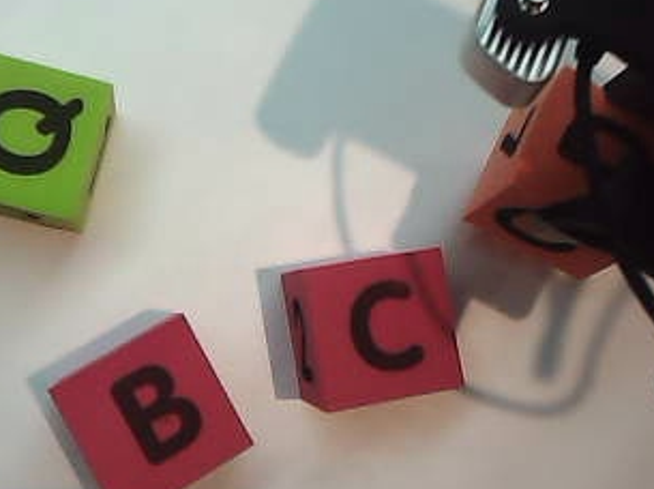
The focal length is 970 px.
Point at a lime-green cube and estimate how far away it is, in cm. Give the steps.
Pixel: (18, 136)
Edges: (0, 210), (39, 65)
Span in the image = sqrt((39 - 0)**2 + (210 - 65)**2) = 150 px
True span ~ 5.1 cm
Distance from the camera = focal length * true span / span in the image = 970 * 5.1 / 150 = 33.0 cm
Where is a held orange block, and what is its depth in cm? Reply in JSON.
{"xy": [547, 194], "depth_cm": 32.3}
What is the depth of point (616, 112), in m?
0.31
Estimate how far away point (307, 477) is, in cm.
37.7
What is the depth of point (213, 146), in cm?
38.8
